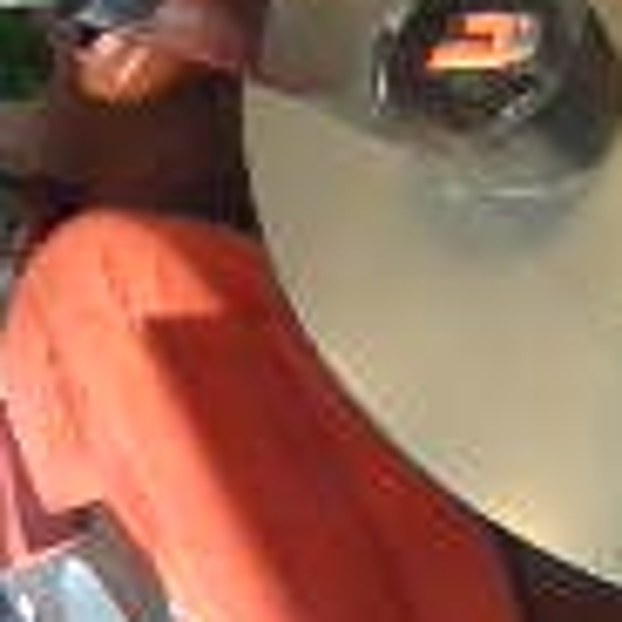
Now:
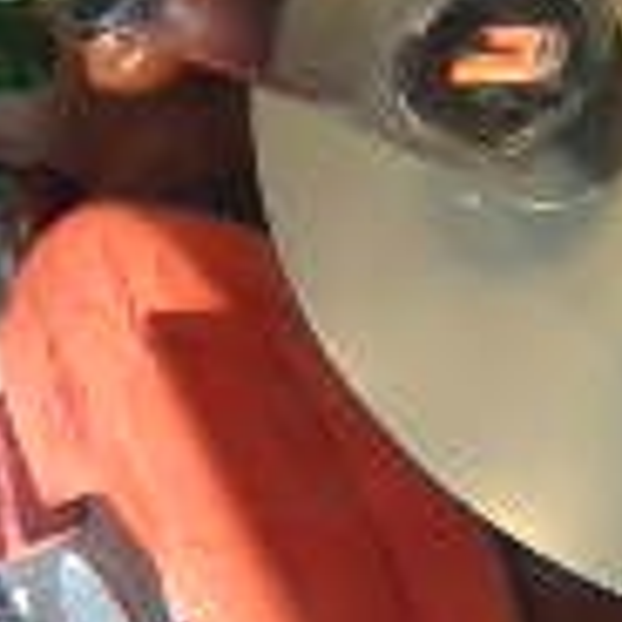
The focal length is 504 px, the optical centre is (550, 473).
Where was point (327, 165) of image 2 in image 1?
[317, 162]
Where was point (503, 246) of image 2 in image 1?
[493, 239]
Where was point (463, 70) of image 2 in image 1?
[440, 59]
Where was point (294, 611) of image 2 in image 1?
[293, 613]
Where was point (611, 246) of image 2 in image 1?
[600, 236]
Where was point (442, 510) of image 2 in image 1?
[442, 510]
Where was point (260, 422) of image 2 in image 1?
[258, 424]
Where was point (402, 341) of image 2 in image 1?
[394, 336]
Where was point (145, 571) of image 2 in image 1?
[146, 575]
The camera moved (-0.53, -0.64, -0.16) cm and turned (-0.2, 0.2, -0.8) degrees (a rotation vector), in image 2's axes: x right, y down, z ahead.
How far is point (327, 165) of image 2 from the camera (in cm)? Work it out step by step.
Match in image 1: (317, 162)
Lens distortion: too large to triangulate
Depth ≈ 32.3 cm
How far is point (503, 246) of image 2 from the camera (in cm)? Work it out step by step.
Match in image 1: (493, 239)
Lens distortion: too large to triangulate
Depth ≈ 29.6 cm
